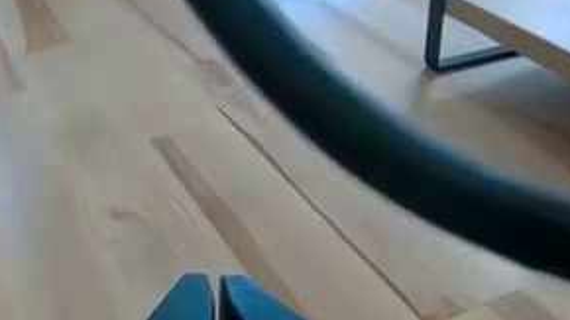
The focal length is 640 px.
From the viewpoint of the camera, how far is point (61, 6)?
1.481 feet

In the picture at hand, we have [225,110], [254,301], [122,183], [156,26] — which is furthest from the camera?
[156,26]

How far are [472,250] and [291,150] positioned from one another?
0.10m

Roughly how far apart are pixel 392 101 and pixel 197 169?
12.0cm

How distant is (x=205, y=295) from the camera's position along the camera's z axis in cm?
9.4

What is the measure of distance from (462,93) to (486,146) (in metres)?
0.05

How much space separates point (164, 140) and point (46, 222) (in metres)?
0.08

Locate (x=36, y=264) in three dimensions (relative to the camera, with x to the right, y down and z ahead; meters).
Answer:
(-0.100, 0.042, 0.245)

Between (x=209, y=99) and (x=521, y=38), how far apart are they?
156 millimetres

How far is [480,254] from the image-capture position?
0.27m

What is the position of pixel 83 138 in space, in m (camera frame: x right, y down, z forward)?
(-0.104, -0.011, 0.319)

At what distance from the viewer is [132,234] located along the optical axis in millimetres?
262

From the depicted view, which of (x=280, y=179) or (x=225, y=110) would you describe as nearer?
(x=280, y=179)

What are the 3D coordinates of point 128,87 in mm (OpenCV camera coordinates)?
(-90, -42, 363)

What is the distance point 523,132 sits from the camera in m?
0.34

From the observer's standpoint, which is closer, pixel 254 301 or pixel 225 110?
pixel 254 301

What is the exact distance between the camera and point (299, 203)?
28.7 cm

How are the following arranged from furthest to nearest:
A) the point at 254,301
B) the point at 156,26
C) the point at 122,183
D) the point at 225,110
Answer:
the point at 156,26, the point at 225,110, the point at 122,183, the point at 254,301

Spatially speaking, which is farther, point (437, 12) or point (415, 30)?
point (415, 30)

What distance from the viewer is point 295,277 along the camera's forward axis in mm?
250

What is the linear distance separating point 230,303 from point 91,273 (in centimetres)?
16.7

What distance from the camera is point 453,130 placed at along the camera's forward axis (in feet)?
1.12

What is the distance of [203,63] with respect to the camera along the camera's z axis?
389 millimetres
